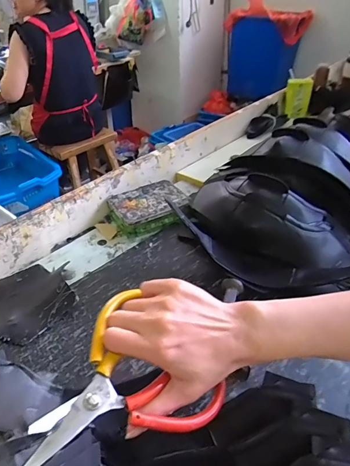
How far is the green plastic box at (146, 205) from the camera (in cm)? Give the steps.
Edge pixels: (112, 221), (187, 196)
Physical size ≈ 17.0 cm
Size in the image = √((187 - 112)² + (221 - 196)²) = 79 px
Focal length ≈ 350 px
Depth = focal length × physical size / size in the image = 350 × 17.0 / 79 = 75.3 cm
